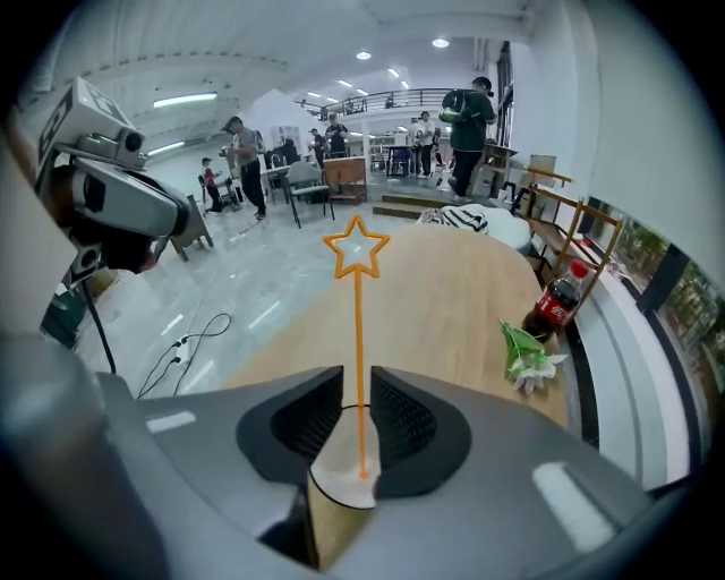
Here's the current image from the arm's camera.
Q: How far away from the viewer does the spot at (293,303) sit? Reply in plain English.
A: I'd say 1.03 m.
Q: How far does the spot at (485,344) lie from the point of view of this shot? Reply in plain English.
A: That's 0.24 m.
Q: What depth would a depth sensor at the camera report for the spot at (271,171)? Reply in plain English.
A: Looks like 3.14 m.
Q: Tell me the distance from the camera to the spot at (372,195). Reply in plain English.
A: 2.90 m.
